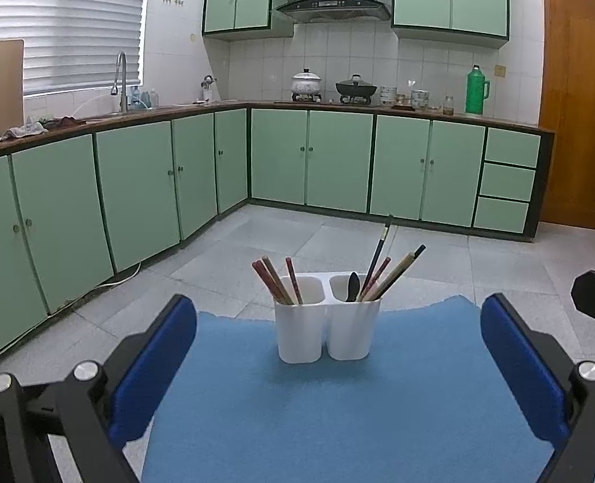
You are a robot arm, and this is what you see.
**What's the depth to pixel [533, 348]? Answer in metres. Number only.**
0.08

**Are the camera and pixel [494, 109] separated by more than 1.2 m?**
yes

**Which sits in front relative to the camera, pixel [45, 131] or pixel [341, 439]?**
pixel [341, 439]

